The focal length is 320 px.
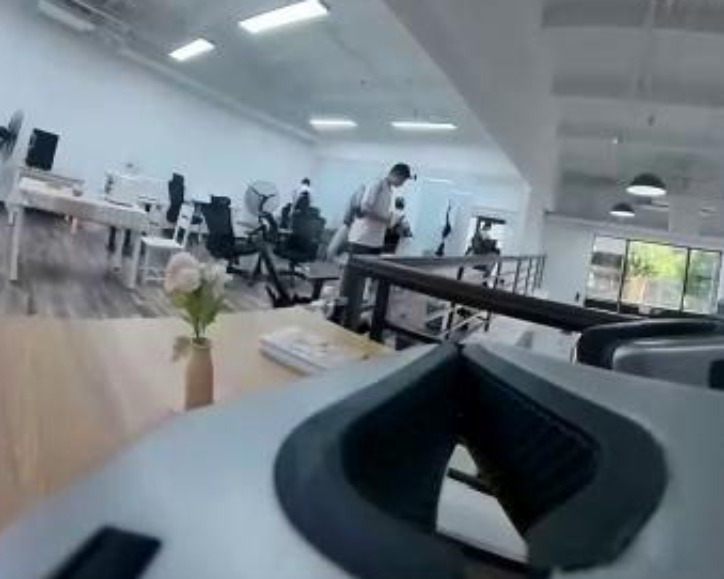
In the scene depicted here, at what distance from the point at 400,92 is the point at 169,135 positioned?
4.270 m

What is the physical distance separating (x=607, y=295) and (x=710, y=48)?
4.250 metres

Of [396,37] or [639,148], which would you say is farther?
[639,148]

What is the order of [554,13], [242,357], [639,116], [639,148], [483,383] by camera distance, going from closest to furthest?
[483,383] < [242,357] < [554,13] < [639,116] < [639,148]

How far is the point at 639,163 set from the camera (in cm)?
414.8

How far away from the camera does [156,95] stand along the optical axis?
4632 millimetres

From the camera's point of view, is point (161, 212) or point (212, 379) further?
point (161, 212)

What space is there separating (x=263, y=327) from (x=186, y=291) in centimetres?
53.7

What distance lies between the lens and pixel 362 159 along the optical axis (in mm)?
5941

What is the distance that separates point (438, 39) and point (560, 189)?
5.029m

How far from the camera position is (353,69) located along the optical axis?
4678mm

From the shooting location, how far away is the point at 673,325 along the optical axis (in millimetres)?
146

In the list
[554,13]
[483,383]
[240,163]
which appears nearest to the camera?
[483,383]

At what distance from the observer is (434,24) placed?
1137mm

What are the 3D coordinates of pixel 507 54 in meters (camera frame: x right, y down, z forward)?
(1.063, -1.784, 1.851)

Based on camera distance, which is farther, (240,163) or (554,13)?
(240,163)

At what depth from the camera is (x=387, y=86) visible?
5.071 m

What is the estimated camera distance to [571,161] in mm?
4734

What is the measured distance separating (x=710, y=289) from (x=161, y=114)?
1024.1 centimetres

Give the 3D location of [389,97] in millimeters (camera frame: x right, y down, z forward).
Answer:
(398, -3679, 5513)

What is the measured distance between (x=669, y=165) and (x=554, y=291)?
3.308 m

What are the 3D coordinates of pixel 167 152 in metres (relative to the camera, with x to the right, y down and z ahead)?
(-3.569, -2.158, 5.250)

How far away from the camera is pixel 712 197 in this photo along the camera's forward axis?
3613 mm
